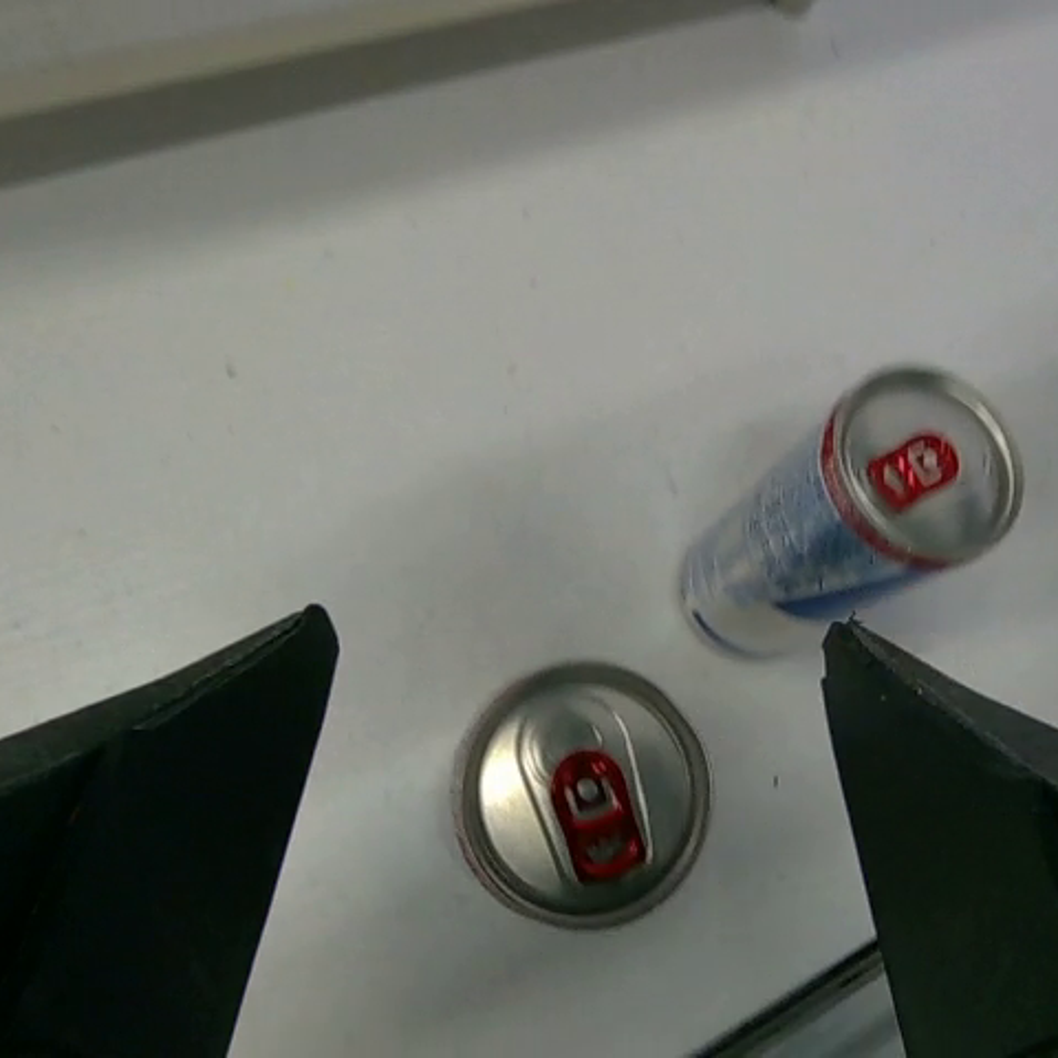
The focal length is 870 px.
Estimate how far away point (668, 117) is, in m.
0.404
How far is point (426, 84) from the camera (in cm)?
37.8
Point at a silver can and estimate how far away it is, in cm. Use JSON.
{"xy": [900, 490], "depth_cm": 21.0}
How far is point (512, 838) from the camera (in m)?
0.164
